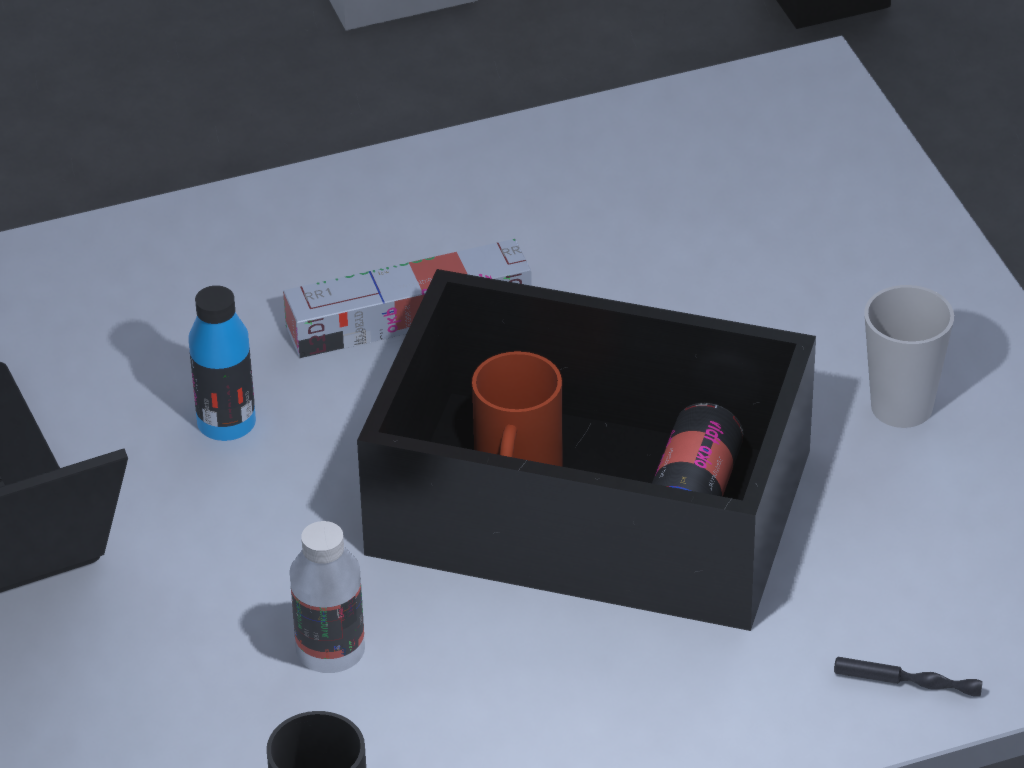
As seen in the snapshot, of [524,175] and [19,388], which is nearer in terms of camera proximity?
[19,388]

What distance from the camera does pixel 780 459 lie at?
8.558ft

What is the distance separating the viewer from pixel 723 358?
8.866ft

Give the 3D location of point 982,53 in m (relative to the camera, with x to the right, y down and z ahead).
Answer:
(0.573, -0.402, 4.313)

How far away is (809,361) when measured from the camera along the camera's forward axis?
2666mm

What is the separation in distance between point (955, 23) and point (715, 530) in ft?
6.315

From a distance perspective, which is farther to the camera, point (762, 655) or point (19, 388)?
point (19, 388)

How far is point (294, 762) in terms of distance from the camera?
2.433 meters

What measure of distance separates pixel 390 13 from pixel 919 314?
5.643ft

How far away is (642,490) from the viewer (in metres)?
2.557

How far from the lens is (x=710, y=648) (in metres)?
2.605

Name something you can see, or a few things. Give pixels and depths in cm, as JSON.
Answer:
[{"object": "bottle", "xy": [221, 367], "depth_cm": 272.5}]

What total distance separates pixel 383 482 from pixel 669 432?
0.872ft

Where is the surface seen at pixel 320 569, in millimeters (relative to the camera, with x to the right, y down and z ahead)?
(-137, 133, 2533)

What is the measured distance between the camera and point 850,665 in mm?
2574

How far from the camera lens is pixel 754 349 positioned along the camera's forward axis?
2.687m

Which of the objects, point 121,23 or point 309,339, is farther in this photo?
point 121,23

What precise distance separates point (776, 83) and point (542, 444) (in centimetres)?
56.2
